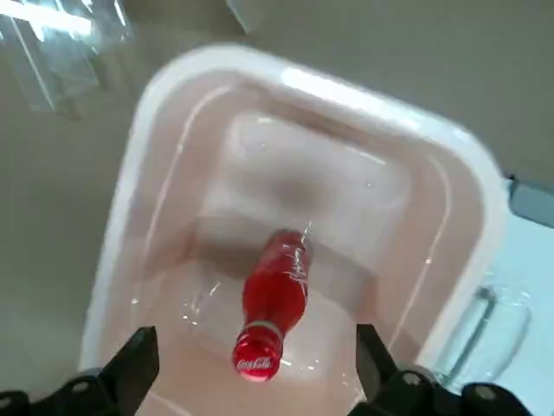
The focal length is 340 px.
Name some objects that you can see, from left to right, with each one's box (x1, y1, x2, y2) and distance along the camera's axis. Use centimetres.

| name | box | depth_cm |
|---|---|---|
| clear plastic container | [0, 0, 132, 113] | 35.5 |
| clear plastic container | [81, 45, 507, 416] | 34.9 |
| red coca-cola bottle | [233, 230, 312, 381] | 23.8 |
| clear plastic container | [435, 267, 532, 393] | 34.4 |

